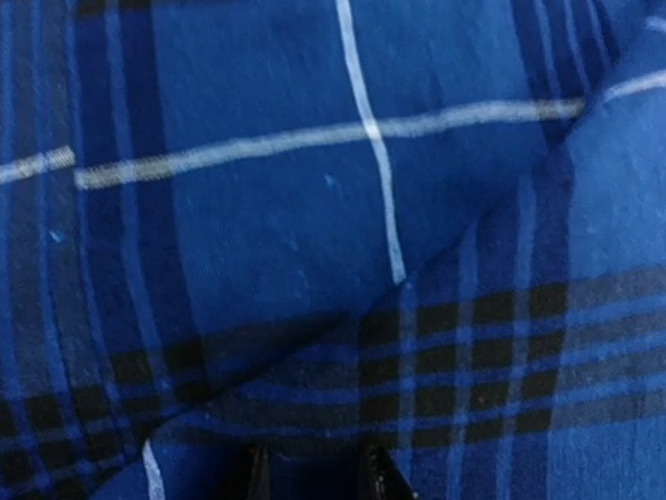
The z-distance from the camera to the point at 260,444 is four inches.
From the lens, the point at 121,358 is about four inches away.
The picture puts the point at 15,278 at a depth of four inches.
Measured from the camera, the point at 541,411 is four inches away.
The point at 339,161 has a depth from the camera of four inches.
